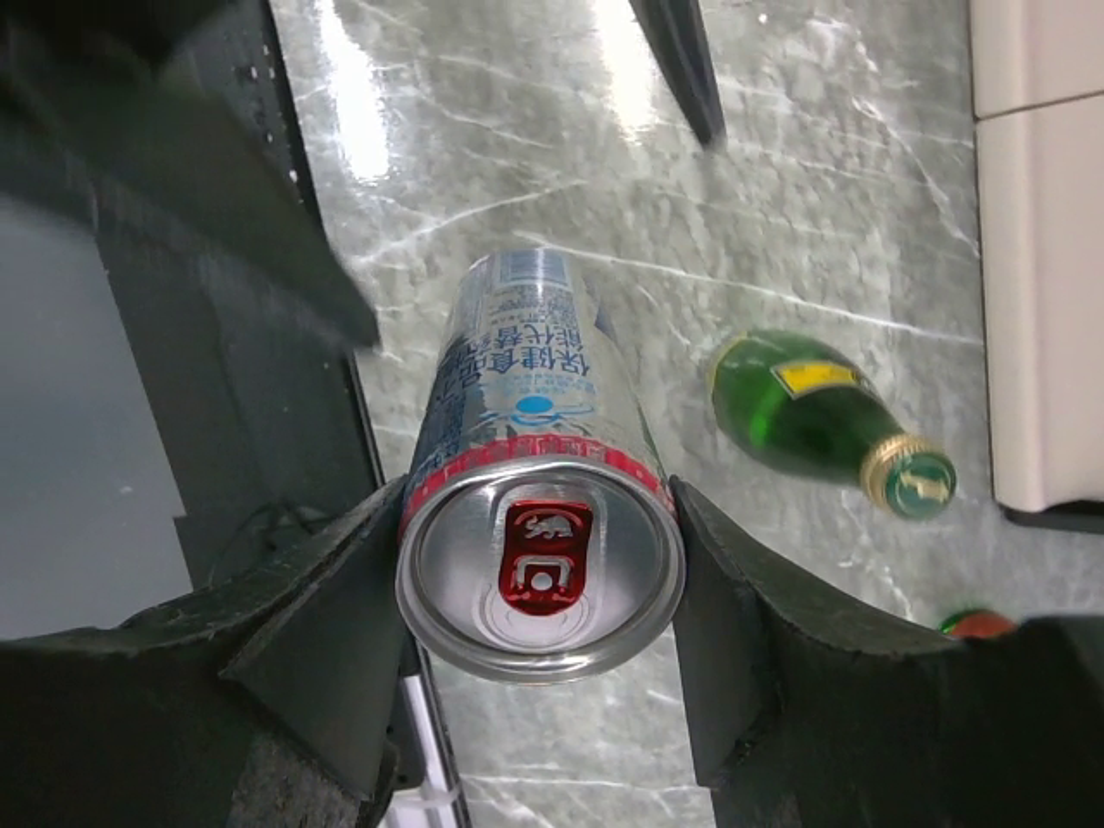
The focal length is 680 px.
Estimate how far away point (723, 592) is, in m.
0.090
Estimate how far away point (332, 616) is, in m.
0.092
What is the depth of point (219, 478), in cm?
40.5
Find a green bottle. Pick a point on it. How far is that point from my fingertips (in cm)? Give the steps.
Where the fingertips would meet: pixel (540, 494), depth ≈ 14.9 cm
Green bottle: pixel (796, 404), depth ≈ 28.7 cm
Forward = object depth − fingertip depth = 28.7 − 14.9 = 13.8 cm
Right of the fingertips ≈ 10.3 cm
Down from the fingertips ≈ -2.1 cm
Total distance = √(forward² + right² + down²) = √(13.8² + 10.3² + (-2.1)²) = 17.3 cm
